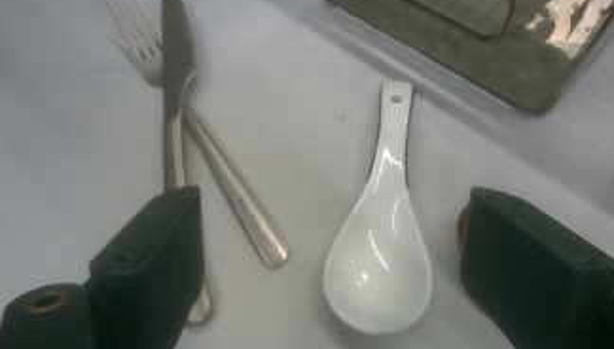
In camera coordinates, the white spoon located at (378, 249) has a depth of 172 millimeters.
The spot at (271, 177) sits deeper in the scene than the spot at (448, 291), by 34 millimeters.
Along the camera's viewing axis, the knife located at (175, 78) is 236 millimeters out.
